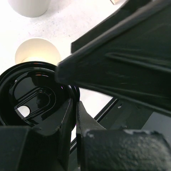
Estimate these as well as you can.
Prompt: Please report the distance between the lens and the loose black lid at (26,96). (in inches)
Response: 5.5 in

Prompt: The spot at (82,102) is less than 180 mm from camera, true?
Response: no

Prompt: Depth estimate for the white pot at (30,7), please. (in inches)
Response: 11.9 in

